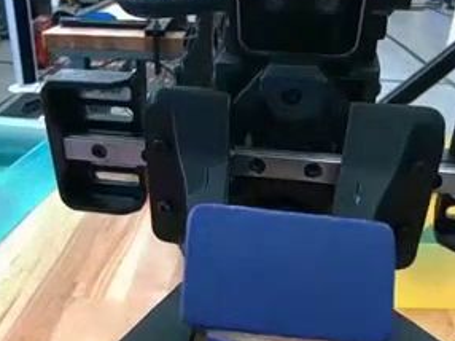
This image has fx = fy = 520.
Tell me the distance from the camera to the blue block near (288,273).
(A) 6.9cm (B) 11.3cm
A
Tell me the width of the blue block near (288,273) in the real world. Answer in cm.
1.7cm
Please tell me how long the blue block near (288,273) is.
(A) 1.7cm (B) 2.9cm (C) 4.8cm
B
